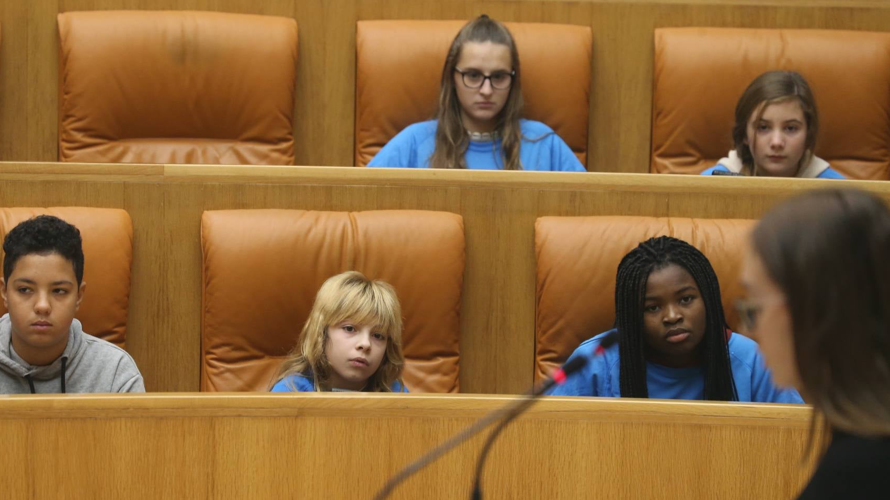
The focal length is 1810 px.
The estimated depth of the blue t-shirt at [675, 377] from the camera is 313.3 centimetres.
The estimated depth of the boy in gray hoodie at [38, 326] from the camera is 303.8 centimetres.
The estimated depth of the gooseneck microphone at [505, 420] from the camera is 216.3 centimetres.
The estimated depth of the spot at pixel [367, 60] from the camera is 391.9 centimetres.
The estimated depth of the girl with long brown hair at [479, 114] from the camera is 376.3 centimetres.
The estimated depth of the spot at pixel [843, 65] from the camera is 389.7 centimetres.
